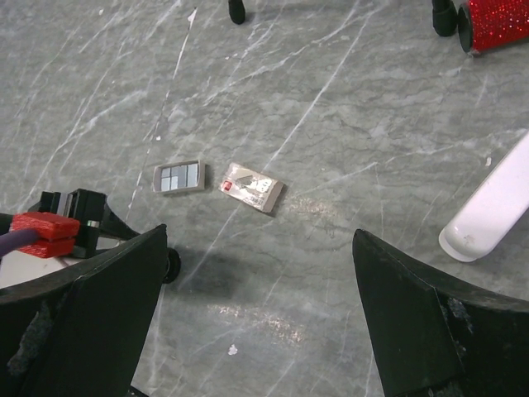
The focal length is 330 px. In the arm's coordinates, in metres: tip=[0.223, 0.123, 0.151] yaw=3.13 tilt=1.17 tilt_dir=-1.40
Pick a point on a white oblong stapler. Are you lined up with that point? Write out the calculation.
White oblong stapler: at (498, 203)
Where the gripper would land, going straight down: (331, 257)
Gap right in the picture ≈ 0.117 m
Gap up in the picture ≈ 0.027 m
Picture right, in the arm's axes = (cos(yaw), sin(yaw)) = (cos(3.13), sin(3.13)) = (-1.000, 0.012)
Picture up, in the arm's axes = (-sin(yaw), cos(yaw)) = (-0.012, -1.000)
Move = gap right * picture right + gap up * picture up = 0.117 * (-1.000, 0.012) + 0.027 * (-0.012, -1.000) = (-0.117, -0.026) m
New position = tip + move = (0.223, 0.123) + (-0.117, -0.026) = (0.106, 0.097) m
Length of the move = sqrt((-0.117)^2 + (-0.026)^2) = 0.120 m
Lined up (within 0.02 m)? 0.120 >= 0.02, so no
